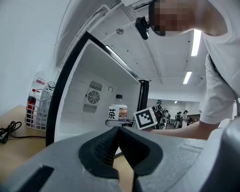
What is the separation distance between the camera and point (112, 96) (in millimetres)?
545

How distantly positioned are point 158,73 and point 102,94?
430.0cm

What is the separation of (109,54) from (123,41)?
10.043ft

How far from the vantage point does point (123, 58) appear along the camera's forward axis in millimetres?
3530

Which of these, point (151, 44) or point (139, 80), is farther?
point (151, 44)

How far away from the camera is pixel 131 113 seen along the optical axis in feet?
1.397

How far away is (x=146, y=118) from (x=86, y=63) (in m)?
0.351

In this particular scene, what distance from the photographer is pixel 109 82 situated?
50.4 centimetres

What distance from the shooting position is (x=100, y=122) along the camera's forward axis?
18.60 inches

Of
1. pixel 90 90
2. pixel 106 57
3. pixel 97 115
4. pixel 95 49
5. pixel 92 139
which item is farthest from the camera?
pixel 97 115

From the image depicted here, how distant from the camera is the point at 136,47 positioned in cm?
255.1

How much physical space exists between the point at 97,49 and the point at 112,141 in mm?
264

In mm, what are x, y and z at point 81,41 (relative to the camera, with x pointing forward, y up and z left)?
(153, 162, 114)

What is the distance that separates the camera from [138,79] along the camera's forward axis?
43.0 centimetres

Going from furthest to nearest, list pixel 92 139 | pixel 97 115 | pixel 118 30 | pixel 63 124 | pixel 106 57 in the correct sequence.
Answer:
1. pixel 118 30
2. pixel 97 115
3. pixel 63 124
4. pixel 106 57
5. pixel 92 139

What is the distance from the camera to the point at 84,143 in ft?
0.191

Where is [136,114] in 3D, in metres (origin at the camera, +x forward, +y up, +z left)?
(0.243, -0.066, -0.058)

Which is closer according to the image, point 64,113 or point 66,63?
point 66,63

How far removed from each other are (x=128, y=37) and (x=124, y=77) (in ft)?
9.349

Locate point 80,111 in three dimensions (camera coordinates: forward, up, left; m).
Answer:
(0.363, -0.089, 0.228)

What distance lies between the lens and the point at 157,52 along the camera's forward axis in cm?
247.0

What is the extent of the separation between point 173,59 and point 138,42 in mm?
1767

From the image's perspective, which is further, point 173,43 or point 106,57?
point 173,43
